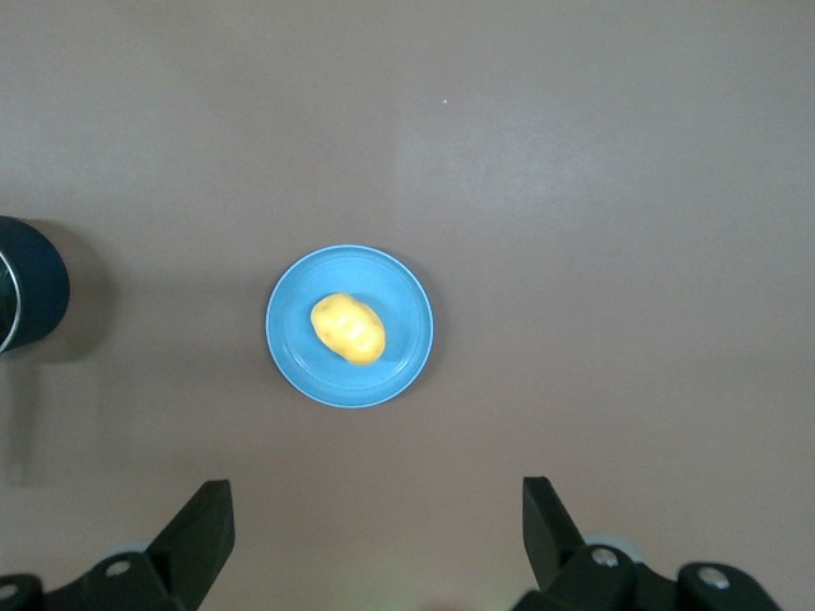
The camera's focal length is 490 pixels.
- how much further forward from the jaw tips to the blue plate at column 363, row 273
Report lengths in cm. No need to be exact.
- Roughly 42 cm ahead of the tips.
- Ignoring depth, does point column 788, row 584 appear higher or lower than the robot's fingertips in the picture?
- Point column 788, row 584 is lower in the picture.
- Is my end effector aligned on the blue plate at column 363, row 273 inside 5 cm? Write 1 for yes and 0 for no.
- 0
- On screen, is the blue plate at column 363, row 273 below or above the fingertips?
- In the camera image, the blue plate at column 363, row 273 is above the fingertips.
